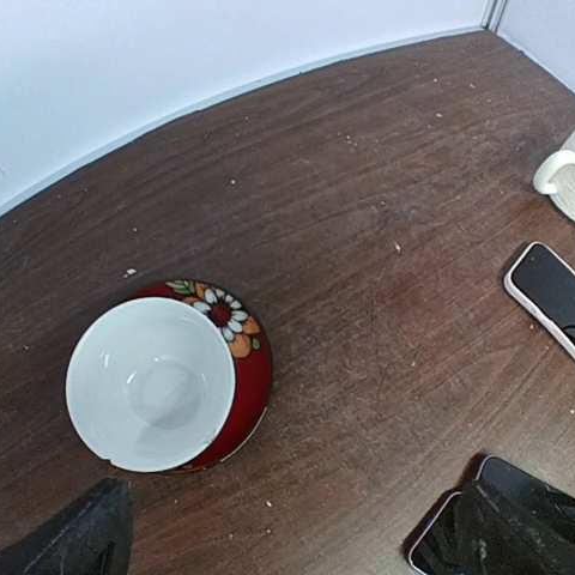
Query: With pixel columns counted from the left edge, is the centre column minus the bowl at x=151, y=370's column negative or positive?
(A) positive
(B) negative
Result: (A)
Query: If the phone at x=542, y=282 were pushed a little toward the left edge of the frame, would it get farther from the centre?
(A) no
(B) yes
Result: (A)
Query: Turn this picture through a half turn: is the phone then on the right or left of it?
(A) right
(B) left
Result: (B)
